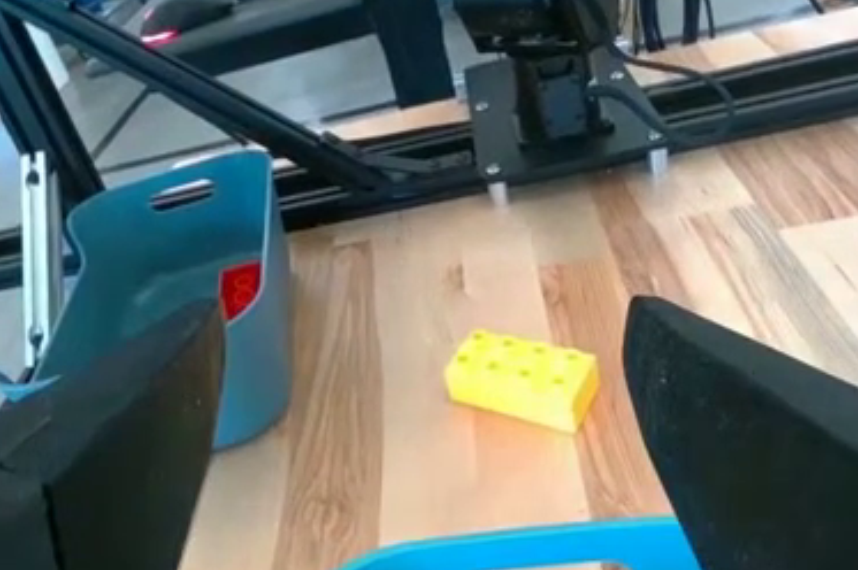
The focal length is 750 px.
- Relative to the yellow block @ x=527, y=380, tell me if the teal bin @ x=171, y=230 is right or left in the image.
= left
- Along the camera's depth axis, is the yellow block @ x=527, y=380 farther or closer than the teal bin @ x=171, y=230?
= closer
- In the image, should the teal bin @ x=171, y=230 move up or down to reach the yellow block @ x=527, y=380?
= down
